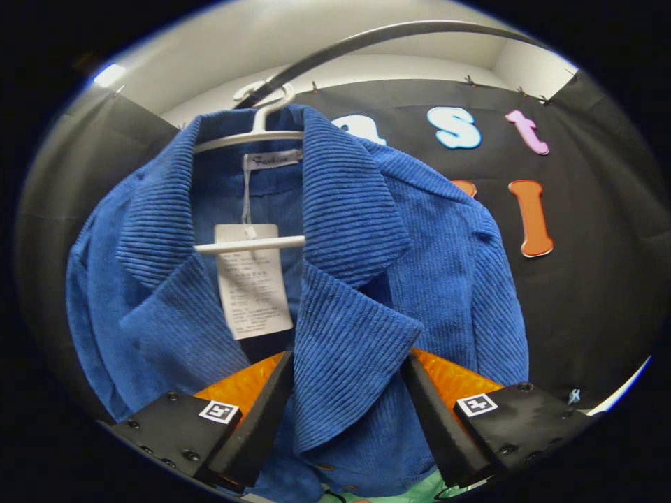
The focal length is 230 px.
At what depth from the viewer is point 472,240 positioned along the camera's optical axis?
0.16 meters

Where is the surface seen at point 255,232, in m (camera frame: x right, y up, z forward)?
(-0.061, 0.016, 0.162)

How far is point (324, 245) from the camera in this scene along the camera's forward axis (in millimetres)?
121

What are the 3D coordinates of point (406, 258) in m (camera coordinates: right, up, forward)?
(0.052, -0.005, 0.157)

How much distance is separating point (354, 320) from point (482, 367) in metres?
0.12

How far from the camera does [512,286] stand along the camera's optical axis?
0.454ft

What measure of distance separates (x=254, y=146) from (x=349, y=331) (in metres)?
0.18

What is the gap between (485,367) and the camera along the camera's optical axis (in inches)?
4.91

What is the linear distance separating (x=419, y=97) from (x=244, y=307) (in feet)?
3.32

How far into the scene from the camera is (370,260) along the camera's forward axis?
0.12m

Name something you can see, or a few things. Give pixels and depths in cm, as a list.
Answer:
- white paper tag (251, 280): 15.8 cm

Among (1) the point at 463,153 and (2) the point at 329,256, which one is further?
(1) the point at 463,153

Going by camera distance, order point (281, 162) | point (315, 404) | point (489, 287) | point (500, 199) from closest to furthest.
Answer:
point (315, 404)
point (489, 287)
point (281, 162)
point (500, 199)

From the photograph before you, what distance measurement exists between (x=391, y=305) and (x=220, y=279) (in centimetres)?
12.5

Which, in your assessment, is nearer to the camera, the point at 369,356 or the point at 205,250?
the point at 369,356

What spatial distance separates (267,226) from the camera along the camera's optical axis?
0.553ft

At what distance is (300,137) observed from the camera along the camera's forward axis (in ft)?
0.53

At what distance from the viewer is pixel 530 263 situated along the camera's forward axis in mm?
550
